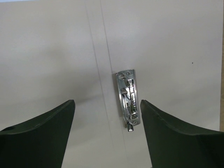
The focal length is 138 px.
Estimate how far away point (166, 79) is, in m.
0.245
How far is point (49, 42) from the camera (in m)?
0.176
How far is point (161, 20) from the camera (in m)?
0.220
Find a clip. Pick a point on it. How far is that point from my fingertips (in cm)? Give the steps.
Where the fingertips would meet: at (106, 103), depth ≈ 14.9 cm
Clip: at (128, 99), depth ≈ 22.3 cm
Forward = object depth − fingertip depth = 22.3 − 14.9 = 7.4 cm
Right of the fingertips ≈ 3.1 cm
Down from the fingertips ≈ 0.4 cm
Straight-line distance = √(forward² + right² + down²) = √(7.4² + 3.1² + 0.4²) = 8.0 cm
